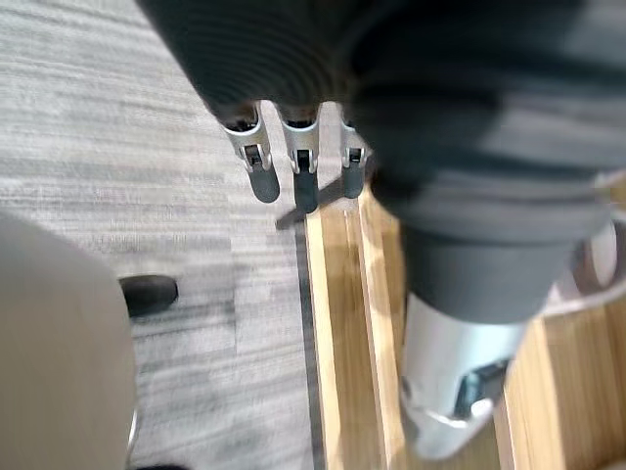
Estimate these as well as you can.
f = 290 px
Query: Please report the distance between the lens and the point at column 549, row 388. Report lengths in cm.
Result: 25.6
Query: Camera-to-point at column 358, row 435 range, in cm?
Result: 52.5
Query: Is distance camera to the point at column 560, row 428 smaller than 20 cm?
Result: No
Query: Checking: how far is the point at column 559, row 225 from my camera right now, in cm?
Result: 4.9
